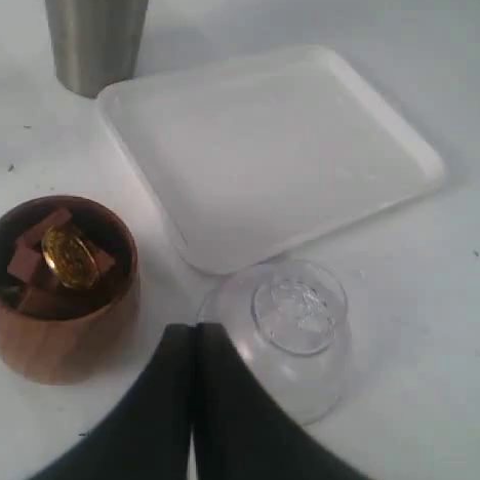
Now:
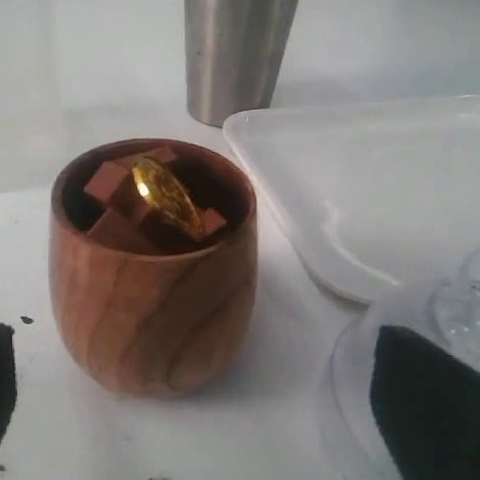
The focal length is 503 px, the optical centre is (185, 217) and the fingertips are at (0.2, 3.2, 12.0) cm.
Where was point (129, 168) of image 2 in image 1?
[41, 252]
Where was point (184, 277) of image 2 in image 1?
[92, 326]
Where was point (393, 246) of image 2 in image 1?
[240, 217]
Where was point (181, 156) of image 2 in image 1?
[74, 212]
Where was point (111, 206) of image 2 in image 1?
[32, 287]
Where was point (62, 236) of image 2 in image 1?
out of view
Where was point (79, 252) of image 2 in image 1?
[13, 323]
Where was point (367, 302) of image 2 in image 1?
[224, 275]
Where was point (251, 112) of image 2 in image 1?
[119, 85]
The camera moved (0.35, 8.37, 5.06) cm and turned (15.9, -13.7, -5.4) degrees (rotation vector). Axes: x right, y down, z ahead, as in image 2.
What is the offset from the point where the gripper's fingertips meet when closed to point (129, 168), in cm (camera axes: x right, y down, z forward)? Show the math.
Same point in image 1: (41, 252)
Lens distortion: small
With the camera's turn undone = (41, 252) rotated by (-15.9, 13.7, 5.4) degrees = (152, 386)
Disparity in y = 386 − 168 = 218 px
Pixels from centre = 386 − 217 = 169 px
Depth = (focal length × move down − pixels from centre × move ahead) / disparity = (503 × 8.37 − 169 × 5.06) / 218 = (4210.11 − 855.14) / 218 = 3354.97 / 218 = 15.4 cm
Right of the camera = (x − centre x) × depth / focal length = (129 − 185) × 15.4 / 503 = -1.7 cm
Down from the camera = (y − centre y) × depth / focal length = (168 − 217) × 15.4 / 503 = -1.5 cm
From the fingertips = (right, down, depth) − fingertips = (-1.7, -1.5, 15.4) − (0.2, 3.2, 12.0) = (-1.9, -4.7, 3.4) cm
Between the fingers? no
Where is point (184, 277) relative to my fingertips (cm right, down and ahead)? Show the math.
Same point in image 1: (92, 326)
Lens distortion: small
With the camera's turn undone = (92, 326) rotated by (-15.9, 13.7, 5.4) degrees = (193, 478)
Disparity in y = 478 − 277 = 201 px
Pixels from centre = 478 − 217 = 261 px
Depth = (focal length × move down − pixels from centre × move ahead) / disparity = (503 × 8.37 − 261 × 5.06) / 201 = (4210.11 − 1320.66) / 201 = 2889.45 / 201 = 14.4 cm
Right of the camera = (x − centre x) × depth / focal length = (184 − 185) × 14.4 / 503 = 0.0 cm
Down from the camera = (y − centre y) × depth / focal length = (277 − 217) × 14.4 / 503 = 1.7 cm
From the fingertips = (right, down, depth) − fingertips = (0.0, 1.7, 14.4) − (0.2, 3.2, 12.0) = (-0.2, -1.5, 2.4) cm
Between the fingers? no
